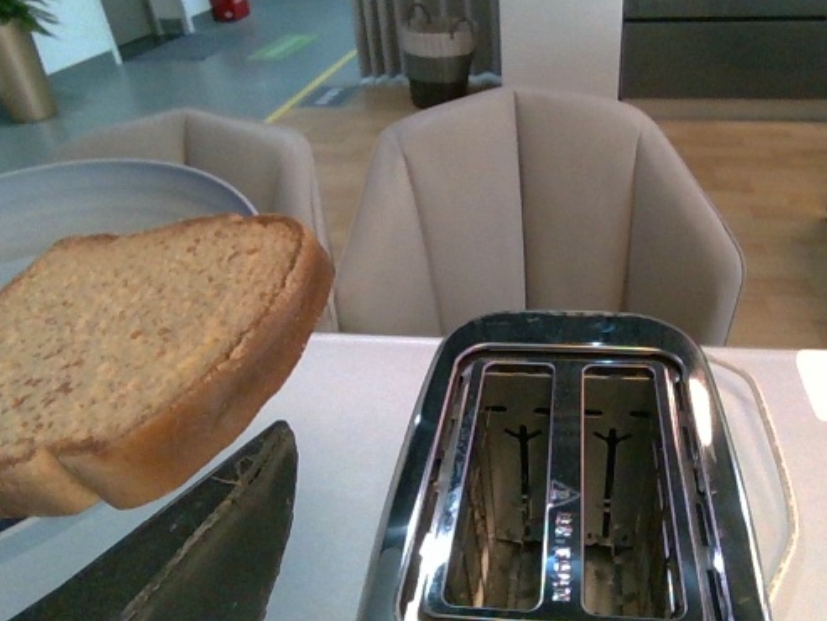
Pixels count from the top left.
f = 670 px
Need the left-right offset of the bread at (131, 351) wrt the fingertips.
A. right 120 millimeters B. left 120 millimeters
=> B
200 millimeters forward along the gripper axis — would that still leave it short of the bread at (131, 351)?
A. No B. Yes
=> A
Which direction and how far sideways to align the fingertips with the plate at (79, 198)?
A. right 204 millimeters B. left 204 millimeters
=> B
What distance lies between the toaster at (566, 512) and the tips of the gripper?
A. 188 millimeters B. 371 millimeters
=> A
